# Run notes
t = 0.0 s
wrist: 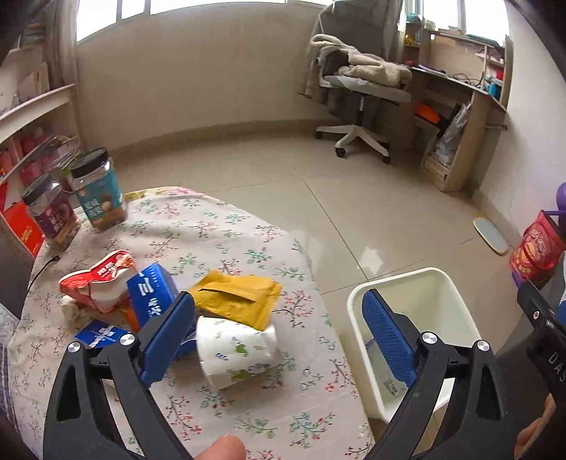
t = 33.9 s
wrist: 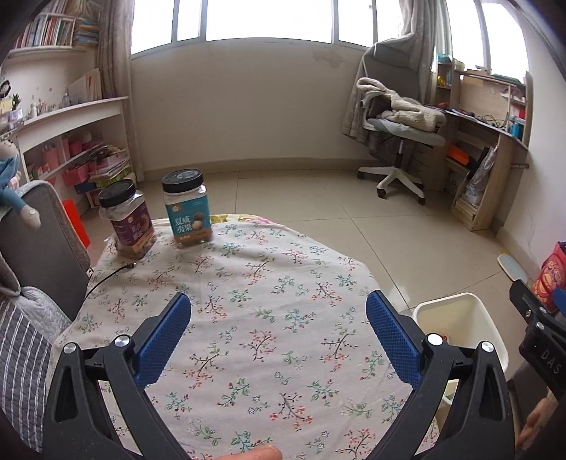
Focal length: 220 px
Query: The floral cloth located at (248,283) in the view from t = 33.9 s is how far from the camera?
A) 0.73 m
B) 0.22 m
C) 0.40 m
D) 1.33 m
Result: C
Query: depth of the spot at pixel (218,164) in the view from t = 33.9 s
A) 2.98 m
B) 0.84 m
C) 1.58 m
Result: C
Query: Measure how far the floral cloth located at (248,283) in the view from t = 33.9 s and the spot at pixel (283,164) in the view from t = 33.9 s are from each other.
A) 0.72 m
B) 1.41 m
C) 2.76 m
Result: B
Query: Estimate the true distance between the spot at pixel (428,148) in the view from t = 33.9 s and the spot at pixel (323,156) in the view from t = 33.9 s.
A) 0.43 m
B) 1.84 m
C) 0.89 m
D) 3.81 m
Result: C
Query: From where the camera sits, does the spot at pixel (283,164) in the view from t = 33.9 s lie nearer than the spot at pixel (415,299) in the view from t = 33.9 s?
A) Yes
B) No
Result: B
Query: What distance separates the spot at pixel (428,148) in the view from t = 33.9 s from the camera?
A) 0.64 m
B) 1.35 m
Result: B
